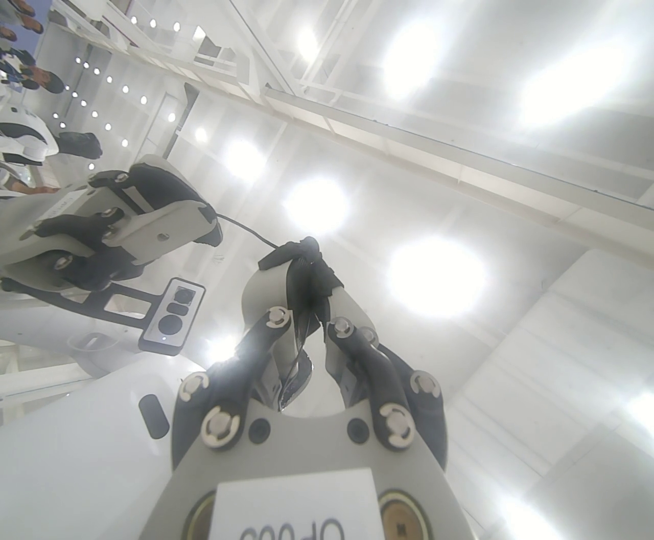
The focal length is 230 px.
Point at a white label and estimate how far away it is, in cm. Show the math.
Pixel: (334, 505)
Opposite edges: (215, 504), (377, 504)
Size in pixels = 377 - 215 = 162 px
Physical size ~ 3.5 cm
Distance from the camera = focal length * physical size / size in pixels = 230 * 3.5 / 162 = 5.0 cm
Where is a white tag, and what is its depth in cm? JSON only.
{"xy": [73, 196], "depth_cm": 14.0}
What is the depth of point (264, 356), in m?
0.08
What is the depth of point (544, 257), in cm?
342.1
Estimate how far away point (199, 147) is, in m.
5.19
